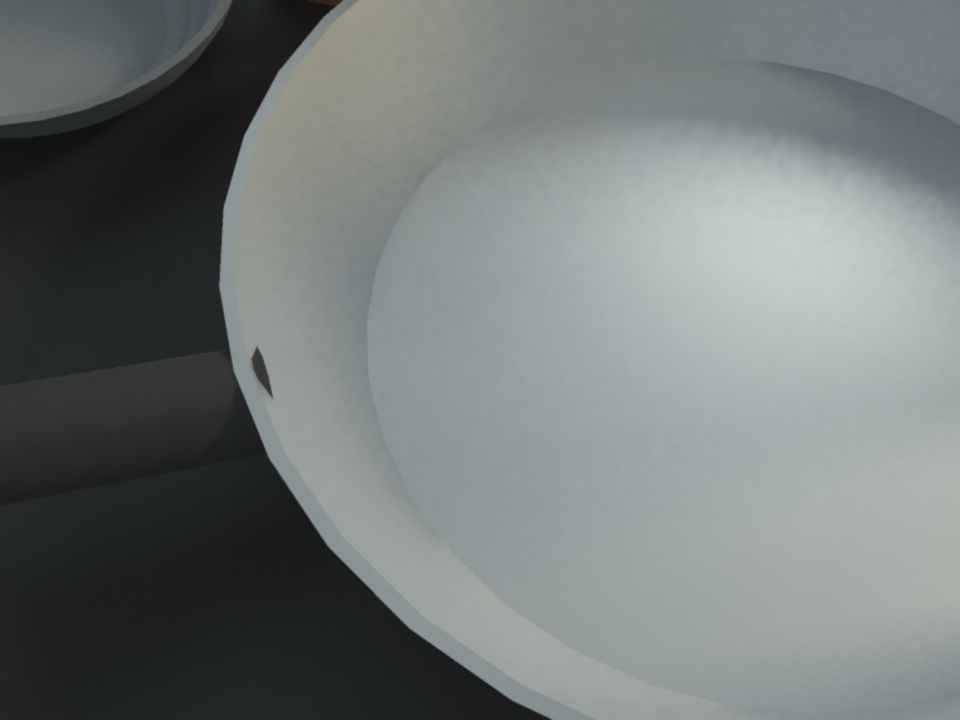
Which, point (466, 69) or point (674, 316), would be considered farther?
point (466, 69)

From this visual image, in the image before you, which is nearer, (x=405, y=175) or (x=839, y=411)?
(x=839, y=411)

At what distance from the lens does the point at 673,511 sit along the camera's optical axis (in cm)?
25.4

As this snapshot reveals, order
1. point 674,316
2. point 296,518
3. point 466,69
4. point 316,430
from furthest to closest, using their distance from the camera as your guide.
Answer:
point 466,69 > point 674,316 > point 296,518 > point 316,430

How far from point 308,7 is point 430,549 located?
18.6 centimetres

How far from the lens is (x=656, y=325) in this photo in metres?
0.281

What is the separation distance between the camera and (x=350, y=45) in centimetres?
28.4

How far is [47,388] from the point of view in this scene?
216 millimetres

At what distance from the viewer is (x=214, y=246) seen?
11.77 inches

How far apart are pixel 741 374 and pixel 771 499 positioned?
0.107 feet

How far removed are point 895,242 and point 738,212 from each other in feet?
0.130

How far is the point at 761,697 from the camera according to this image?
0.231 meters

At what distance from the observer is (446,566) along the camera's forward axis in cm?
23.6

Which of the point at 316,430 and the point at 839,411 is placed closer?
the point at 316,430

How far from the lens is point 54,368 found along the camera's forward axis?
0.278m

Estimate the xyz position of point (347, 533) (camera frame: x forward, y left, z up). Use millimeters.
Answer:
(208, 23, -31)

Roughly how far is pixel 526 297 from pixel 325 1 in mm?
125

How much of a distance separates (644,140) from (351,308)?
0.096 m

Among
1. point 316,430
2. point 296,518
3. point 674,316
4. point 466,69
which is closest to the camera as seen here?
point 316,430

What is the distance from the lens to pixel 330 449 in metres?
0.234

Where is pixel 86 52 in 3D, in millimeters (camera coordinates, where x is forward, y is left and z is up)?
(333, 111, 87)

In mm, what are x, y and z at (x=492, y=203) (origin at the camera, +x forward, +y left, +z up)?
(302, -3, 40)

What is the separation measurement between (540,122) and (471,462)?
0.349 ft
